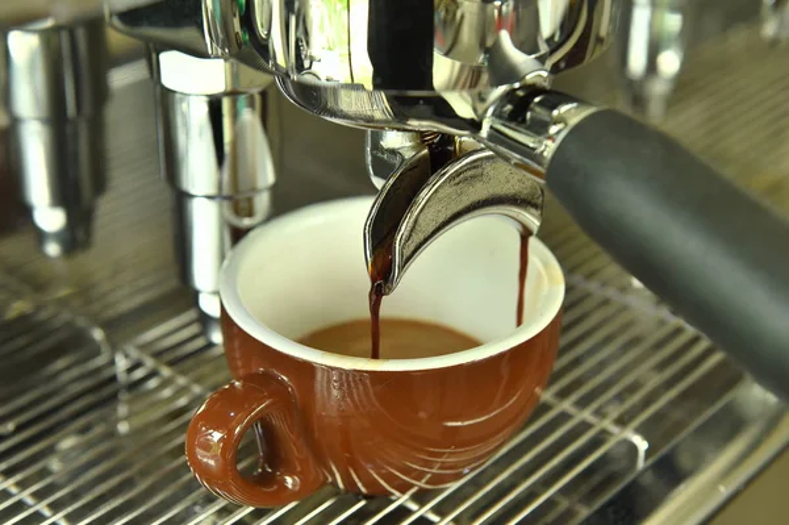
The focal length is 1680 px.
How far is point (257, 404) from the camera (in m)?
0.416
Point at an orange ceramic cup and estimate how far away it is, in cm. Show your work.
Position in the image: (360, 392)
Edges: (195, 416), (560, 300)
Apparent span = sqrt((560 - 195)**2 + (416 - 300)**2) = 383 px
Physical span ~ 9.8 cm
Distance = focal length * physical span / apparent span = 1680 * 9.8 / 383 = 43.0 cm
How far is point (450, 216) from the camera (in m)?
0.405
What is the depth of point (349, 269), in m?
0.498
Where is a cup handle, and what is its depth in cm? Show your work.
Position in the image: (232, 426)
Edges: (213, 392), (296, 500)
Apparent span = sqrt((296 - 213)**2 + (500 - 392)**2) = 136 px
Physical span ~ 3.4 cm
Distance = focal length * physical span / apparent span = 1680 * 3.4 / 136 = 42.0 cm
